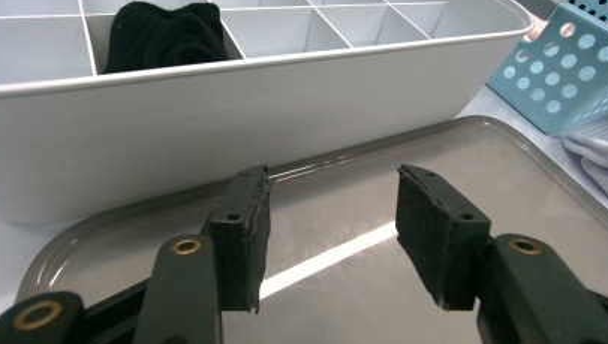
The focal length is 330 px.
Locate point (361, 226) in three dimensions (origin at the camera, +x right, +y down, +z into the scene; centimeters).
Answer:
(3.1, 2.9, 17.3)

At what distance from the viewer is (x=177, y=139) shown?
128 millimetres

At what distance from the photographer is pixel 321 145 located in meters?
0.184

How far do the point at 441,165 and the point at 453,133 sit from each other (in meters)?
0.037

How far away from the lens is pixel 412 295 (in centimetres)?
15.5

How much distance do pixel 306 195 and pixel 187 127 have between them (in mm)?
77

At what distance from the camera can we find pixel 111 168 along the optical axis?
0.124 meters

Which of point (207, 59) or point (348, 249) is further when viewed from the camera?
point (348, 249)

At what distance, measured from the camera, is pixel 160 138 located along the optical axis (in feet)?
0.403

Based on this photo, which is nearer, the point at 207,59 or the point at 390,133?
the point at 207,59

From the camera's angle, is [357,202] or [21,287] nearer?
[21,287]

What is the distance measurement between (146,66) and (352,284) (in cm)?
12.9

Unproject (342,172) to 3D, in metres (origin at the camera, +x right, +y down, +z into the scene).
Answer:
(0.023, 0.000, 0.194)

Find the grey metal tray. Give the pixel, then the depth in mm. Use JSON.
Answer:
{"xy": [506, 172], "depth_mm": 223}

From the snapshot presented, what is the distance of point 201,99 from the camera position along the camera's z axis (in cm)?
11.6

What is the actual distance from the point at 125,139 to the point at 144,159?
0.048ft

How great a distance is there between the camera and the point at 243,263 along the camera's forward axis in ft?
0.232

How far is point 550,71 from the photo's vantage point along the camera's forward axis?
0.818ft
